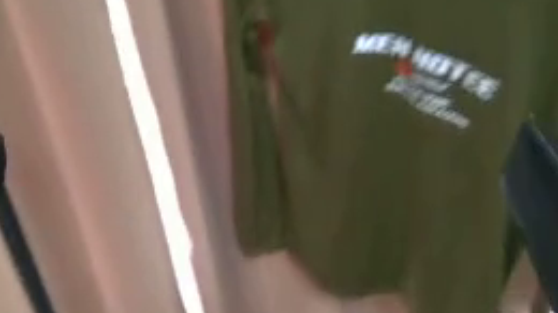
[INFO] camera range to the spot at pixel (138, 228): 95.4 cm
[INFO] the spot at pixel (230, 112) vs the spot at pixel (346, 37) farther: the spot at pixel (230, 112)
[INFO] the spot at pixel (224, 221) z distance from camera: 98.1 cm
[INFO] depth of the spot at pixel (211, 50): 83.3 cm
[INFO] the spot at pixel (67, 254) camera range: 98.6 cm
